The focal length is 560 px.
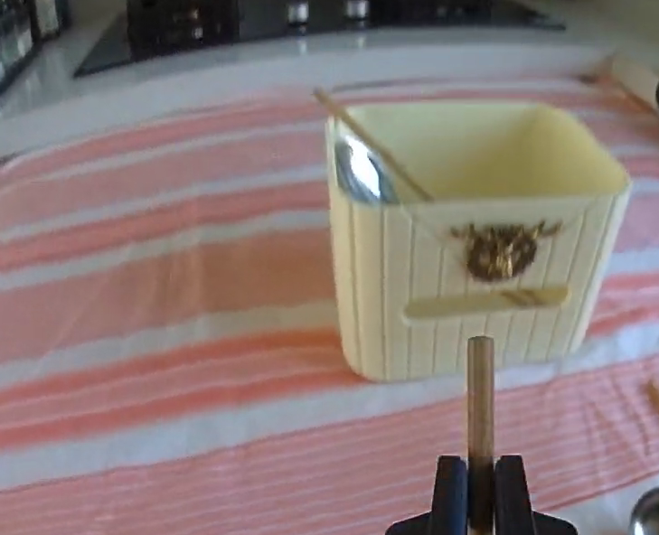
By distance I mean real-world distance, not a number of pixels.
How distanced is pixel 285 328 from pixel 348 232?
116 millimetres

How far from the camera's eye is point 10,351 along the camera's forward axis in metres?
0.368

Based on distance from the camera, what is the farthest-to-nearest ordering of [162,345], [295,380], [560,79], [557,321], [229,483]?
[560,79], [162,345], [295,380], [557,321], [229,483]

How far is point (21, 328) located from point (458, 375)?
329 mm

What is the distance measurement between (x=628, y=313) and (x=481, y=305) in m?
0.143

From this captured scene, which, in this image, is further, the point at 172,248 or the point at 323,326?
the point at 172,248

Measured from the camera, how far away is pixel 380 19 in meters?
0.782

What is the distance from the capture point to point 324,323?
0.370m

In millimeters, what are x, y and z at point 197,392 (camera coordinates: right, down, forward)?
(-83, 73, 331)

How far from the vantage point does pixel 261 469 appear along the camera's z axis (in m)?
0.288

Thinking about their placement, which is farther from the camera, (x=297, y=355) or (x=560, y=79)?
(x=560, y=79)

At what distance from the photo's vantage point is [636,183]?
0.496 m

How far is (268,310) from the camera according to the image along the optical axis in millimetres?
382

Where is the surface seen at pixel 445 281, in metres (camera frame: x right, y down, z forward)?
(0.059, 0.007, 0.282)

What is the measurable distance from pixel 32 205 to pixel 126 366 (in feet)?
0.952

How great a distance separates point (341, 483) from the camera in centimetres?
27.7

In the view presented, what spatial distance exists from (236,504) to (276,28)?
2.199ft

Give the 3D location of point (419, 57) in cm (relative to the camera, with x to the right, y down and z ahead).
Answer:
(10.6, -27.7, 69.0)

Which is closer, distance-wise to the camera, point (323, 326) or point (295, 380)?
point (295, 380)

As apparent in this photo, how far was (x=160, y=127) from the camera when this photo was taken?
0.638 meters

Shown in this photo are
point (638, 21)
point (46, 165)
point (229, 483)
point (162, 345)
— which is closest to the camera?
point (229, 483)

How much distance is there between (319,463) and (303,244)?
19.4 centimetres

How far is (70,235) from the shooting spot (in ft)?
1.570
